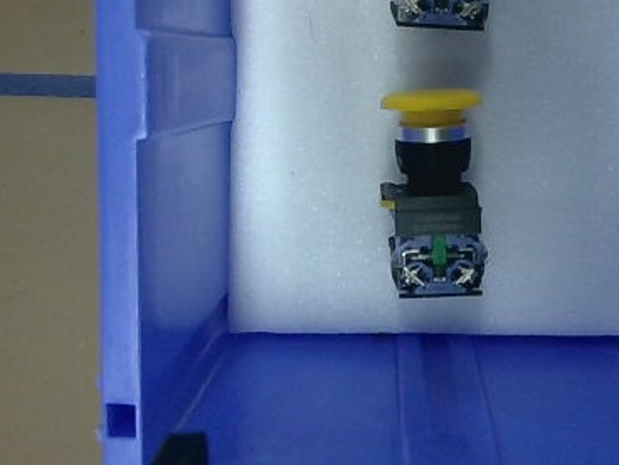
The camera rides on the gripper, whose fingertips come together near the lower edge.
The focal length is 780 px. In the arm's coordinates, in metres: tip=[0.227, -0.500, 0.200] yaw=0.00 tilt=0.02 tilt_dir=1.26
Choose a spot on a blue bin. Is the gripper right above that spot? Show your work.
Blue bin: at (391, 430)
Where the gripper would land: (426, 287)
Error right in the image ≈ -0.014 m
Error up in the image ≈ -0.038 m
Image right, in the arm's axes = (cos(yaw), sin(yaw)) = (cos(0.00), sin(0.00)) = (1.000, 0.000)
Image up, in the arm's axes = (-sin(yaw), cos(yaw)) = (0.000, 1.000)
Move = error right × image right + error up × image up = -0.014 × (1.000, 0.000) + (-0.038) × (0.000, 1.000) = (-0.014, -0.038) m
Goal = tip + move = (0.227, -0.500) + (-0.014, -0.038) = (0.213, -0.538) m
Distance to move = √((-0.014)² + (-0.038)²) = 0.040 m
Lined up (within 0.02 m)? 0.040 ≥ 0.02, so no
